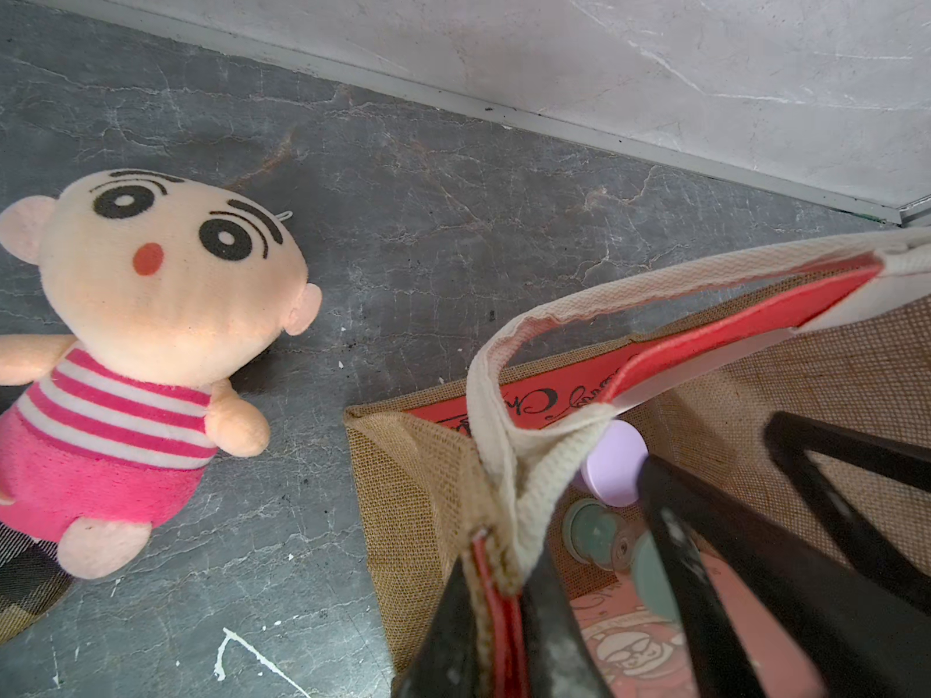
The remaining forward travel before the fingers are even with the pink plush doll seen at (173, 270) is 11.1 cm.
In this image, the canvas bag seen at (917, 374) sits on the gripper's right.
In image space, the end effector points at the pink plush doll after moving up.
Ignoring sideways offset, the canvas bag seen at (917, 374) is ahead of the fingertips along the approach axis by 7.5 cm.
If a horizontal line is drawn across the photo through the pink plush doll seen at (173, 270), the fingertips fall below it.
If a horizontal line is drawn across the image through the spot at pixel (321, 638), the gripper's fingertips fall above it.
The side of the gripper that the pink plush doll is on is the left.
